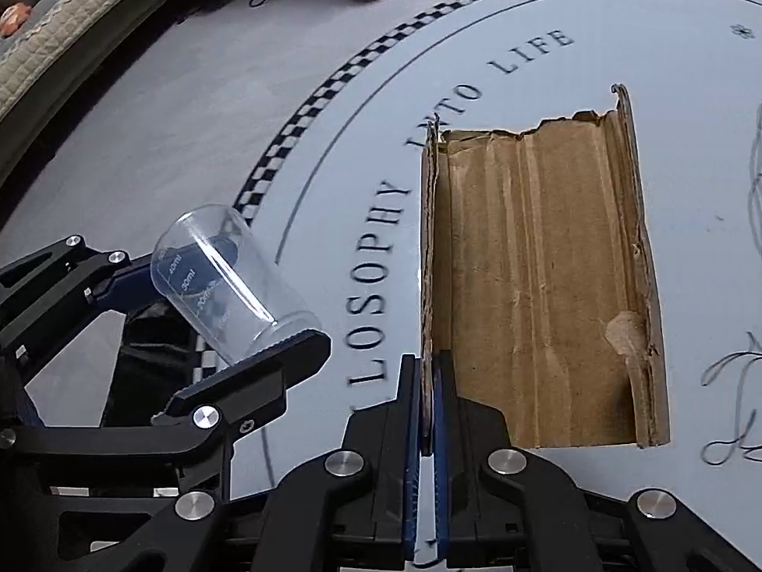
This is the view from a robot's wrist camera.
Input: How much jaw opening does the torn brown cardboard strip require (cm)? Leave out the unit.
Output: 5.9
